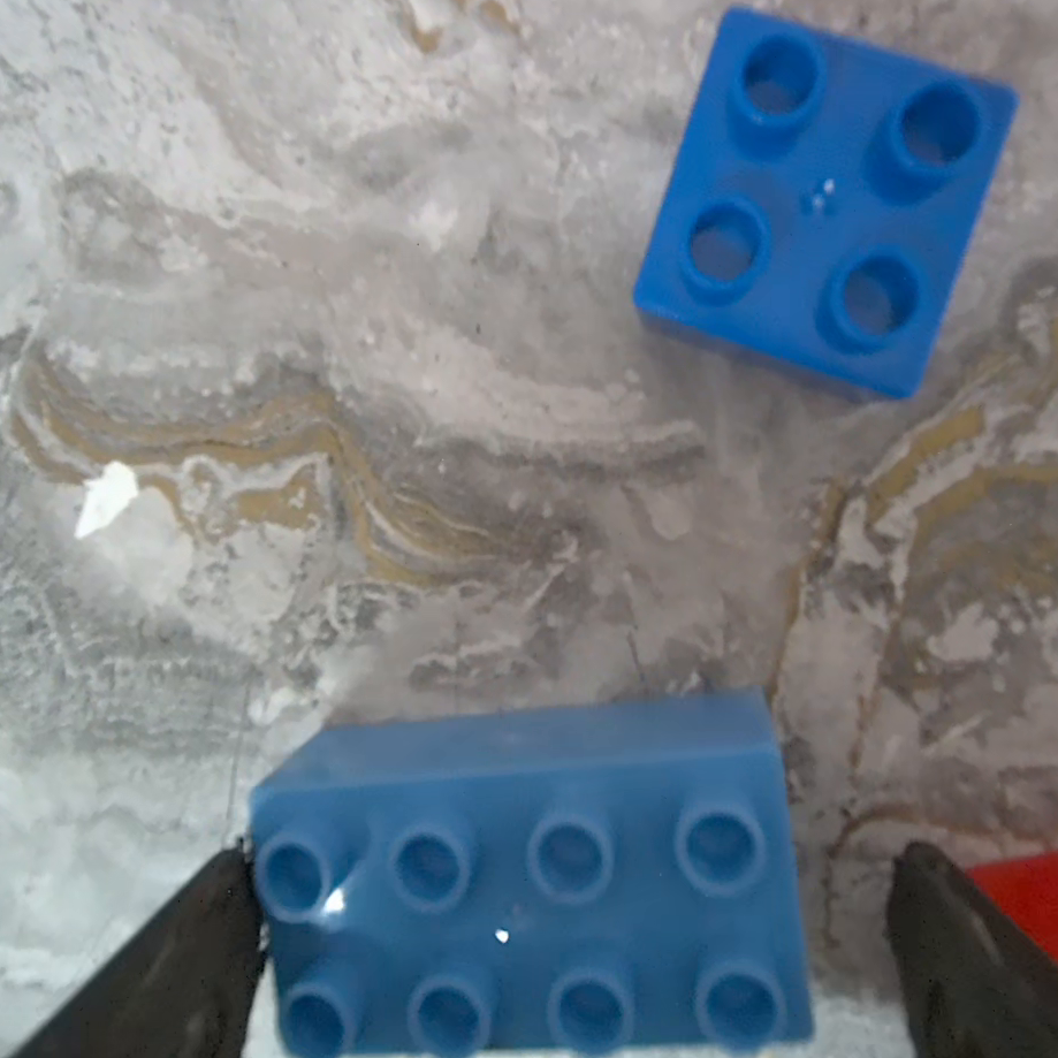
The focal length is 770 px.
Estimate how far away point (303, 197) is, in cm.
11.0
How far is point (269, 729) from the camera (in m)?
0.114
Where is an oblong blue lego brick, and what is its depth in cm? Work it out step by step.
Position in the image: (619, 777)
Opposite edges: (315, 909), (793, 865)
Size in pixels = √((793 − 315)² + (909 − 865)²) = 480 px
Actual size ≈ 5.4 cm
Distance = focal length × actual size ÷ size in pixels = 770 × 5.4 ÷ 480 = 8.7 cm
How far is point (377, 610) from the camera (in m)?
0.111
